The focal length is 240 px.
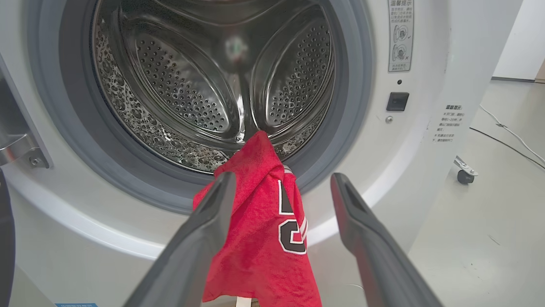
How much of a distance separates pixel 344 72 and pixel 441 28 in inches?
3.57

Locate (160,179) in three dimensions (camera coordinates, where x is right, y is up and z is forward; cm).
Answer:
(-14.2, -3.4, 31.2)

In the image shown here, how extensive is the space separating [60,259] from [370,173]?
1.395 ft

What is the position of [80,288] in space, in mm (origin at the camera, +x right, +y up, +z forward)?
(-291, -204, 361)

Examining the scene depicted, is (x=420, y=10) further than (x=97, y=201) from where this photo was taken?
No

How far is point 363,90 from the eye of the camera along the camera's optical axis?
0.759 ft

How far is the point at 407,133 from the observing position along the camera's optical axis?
26.0 centimetres

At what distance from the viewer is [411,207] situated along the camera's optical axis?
307 millimetres

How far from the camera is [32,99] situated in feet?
0.730

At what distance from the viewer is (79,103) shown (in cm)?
25.1

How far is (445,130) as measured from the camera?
0.243 m

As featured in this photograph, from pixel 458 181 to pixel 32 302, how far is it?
4.216ft

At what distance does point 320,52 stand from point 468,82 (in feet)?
1.126

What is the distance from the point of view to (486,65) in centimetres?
20.9

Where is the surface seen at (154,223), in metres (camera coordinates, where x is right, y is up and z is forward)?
(-0.154, -0.092, 0.319)

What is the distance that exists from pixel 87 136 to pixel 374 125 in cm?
30.3

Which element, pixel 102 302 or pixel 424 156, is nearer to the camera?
pixel 424 156

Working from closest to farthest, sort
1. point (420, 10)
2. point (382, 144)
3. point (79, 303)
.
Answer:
point (420, 10) → point (382, 144) → point (79, 303)

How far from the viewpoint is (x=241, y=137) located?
0.623 m

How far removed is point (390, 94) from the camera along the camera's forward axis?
0.779ft

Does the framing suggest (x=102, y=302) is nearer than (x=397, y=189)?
No

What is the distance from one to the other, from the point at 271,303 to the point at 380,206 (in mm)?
193

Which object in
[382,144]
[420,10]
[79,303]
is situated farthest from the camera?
[79,303]
